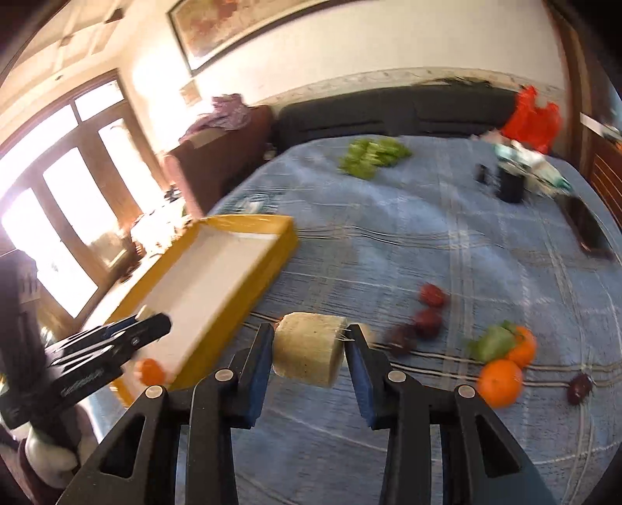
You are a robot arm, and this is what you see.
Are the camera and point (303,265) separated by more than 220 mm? Yes.
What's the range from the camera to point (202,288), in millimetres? It's about 325 mm away.
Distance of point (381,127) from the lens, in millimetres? I'd say 1201 mm.
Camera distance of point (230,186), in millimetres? Its depth is about 1390 mm.
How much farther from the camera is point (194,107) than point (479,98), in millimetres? Point (194,107) sits 1063 mm further back.
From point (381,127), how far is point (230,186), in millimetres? That's roughly 1001 mm.
